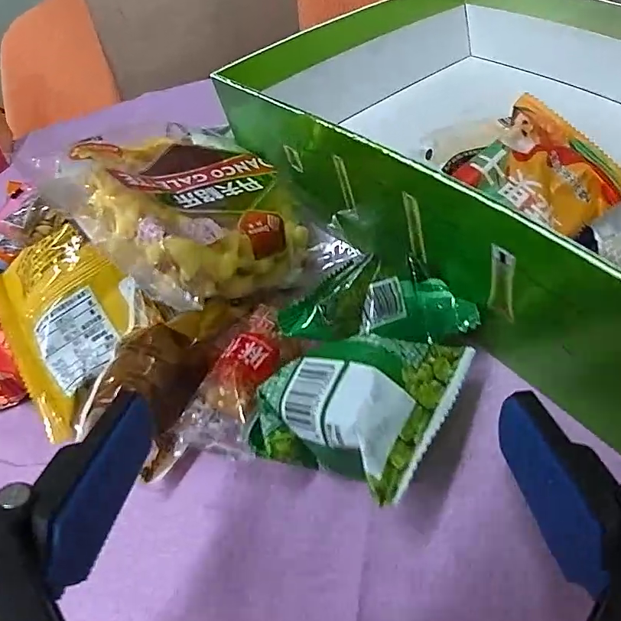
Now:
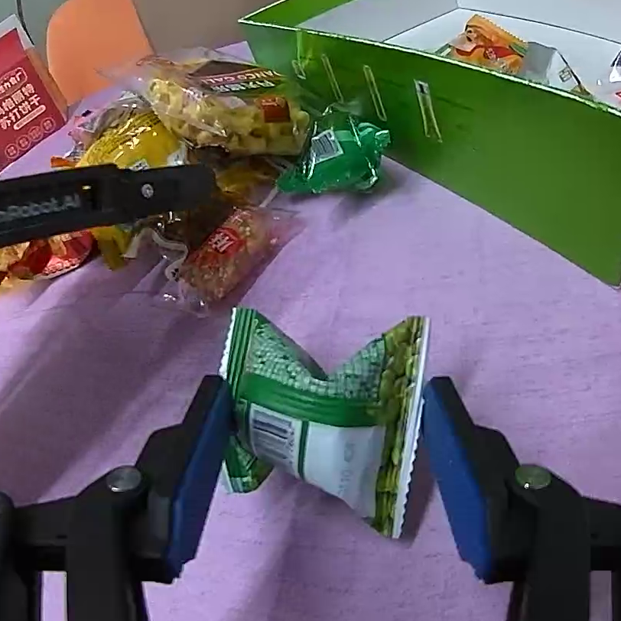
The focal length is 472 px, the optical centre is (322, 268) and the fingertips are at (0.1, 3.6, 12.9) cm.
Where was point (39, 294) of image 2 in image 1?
out of view
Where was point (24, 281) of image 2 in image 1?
out of view
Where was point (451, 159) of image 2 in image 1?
[519, 340]
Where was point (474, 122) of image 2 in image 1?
[576, 323]
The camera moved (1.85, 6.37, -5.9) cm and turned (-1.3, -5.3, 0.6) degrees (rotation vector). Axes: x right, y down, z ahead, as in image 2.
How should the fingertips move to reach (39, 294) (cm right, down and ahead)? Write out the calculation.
Same point in image 1: out of view, so can't triangulate
Depth by eye: about 25.5 cm
Right of the camera: about -17.6 cm
Down from the camera: about 1.7 cm
From the fingertips = (right, down, depth) - fingertips = (-17.6, 1.7, 25.5) - (0.1, 3.6, 12.9) = (-17.7, -1.9, 12.6) cm
Would closing now pinch that exact spot? no
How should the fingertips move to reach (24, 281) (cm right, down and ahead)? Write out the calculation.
Same point in image 1: out of view, so can't triangulate
Depth by eye: about 27.4 cm
Right of the camera: about -20.3 cm
Down from the camera: about 0.9 cm
From the fingertips = (right, down, depth) - fingertips = (-20.3, 0.9, 27.4) - (0.1, 3.6, 12.9) = (-20.4, -2.7, 14.5) cm
Would closing now pinch that exact spot? no
